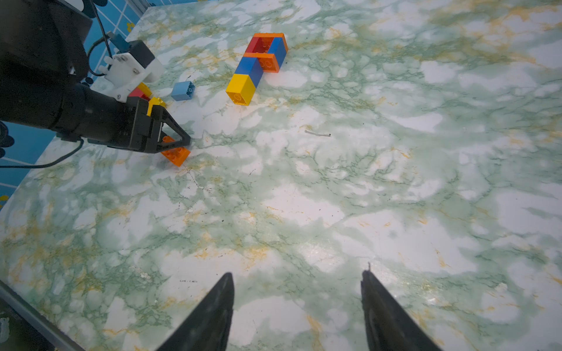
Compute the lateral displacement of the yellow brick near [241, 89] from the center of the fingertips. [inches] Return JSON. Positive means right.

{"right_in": -3.7}

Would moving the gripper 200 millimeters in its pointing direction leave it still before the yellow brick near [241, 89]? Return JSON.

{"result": true}

